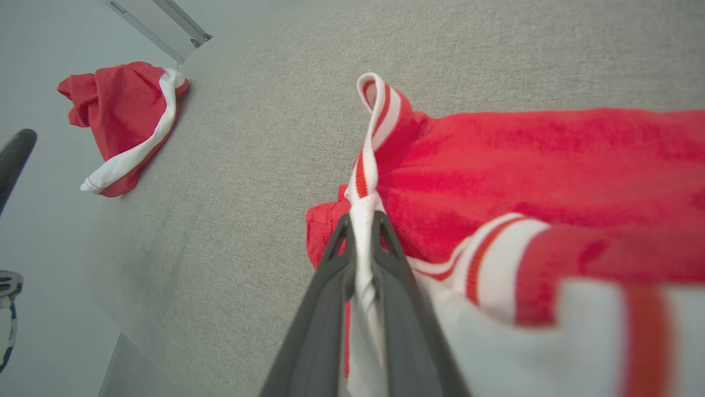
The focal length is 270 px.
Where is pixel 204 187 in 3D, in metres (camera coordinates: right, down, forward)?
(-0.152, -0.009, 0.279)

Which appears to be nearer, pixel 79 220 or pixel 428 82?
pixel 428 82

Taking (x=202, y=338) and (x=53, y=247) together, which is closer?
(x=202, y=338)

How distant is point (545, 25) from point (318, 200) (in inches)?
7.51

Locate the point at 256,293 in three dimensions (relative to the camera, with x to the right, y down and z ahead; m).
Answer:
(-0.070, 0.072, 0.202)

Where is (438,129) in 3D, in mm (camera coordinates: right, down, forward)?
(50, -38, 153)

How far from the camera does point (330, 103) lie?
0.761 ft

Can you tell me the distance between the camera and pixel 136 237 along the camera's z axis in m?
0.32

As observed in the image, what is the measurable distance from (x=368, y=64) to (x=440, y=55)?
0.06 metres

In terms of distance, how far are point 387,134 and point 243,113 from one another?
0.725ft

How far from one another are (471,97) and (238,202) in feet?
0.67

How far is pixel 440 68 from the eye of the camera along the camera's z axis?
19.2 cm

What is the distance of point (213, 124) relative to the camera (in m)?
0.32

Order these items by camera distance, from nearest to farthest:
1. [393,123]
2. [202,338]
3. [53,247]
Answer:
[393,123] → [202,338] → [53,247]

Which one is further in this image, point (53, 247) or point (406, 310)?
point (53, 247)

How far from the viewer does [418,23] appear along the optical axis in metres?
0.22

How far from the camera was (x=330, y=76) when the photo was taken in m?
0.25

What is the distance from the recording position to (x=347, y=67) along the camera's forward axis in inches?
9.49

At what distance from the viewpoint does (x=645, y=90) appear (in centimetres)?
12.9

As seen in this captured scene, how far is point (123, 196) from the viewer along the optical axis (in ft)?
1.26

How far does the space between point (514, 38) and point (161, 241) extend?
36.8cm

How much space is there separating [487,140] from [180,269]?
0.926ft

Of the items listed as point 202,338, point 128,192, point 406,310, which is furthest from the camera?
point 128,192
